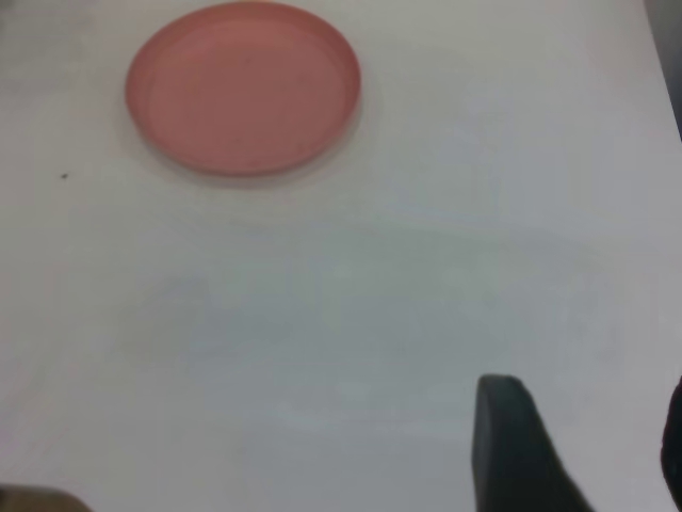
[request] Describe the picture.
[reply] A pinkish-red plate sits on a pale tabletop, with dark gripper fingers at the lower right and part of a brown object at the lower left.
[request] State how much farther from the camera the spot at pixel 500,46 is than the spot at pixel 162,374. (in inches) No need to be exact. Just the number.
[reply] 7
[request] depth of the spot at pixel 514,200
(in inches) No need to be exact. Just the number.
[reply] 21
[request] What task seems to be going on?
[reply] A gripper is held over a tabletop with a plate on it, but the exact task isn't clear.
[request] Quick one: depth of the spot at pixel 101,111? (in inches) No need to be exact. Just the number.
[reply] 23
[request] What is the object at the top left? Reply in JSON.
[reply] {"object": "pink plate"}
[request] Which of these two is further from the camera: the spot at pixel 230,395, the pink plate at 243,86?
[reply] pink plate at 243,86
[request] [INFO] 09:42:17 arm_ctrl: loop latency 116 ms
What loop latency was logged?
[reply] 116 ms
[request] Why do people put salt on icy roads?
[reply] Salt lowers the freezing point of water, which helps the ice melt.
